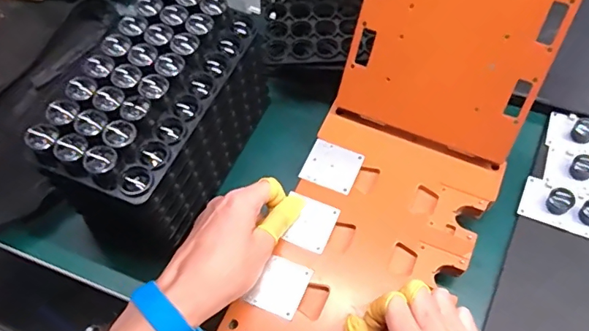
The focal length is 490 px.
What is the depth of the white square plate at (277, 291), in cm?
39.2
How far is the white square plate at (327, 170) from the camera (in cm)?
43.8
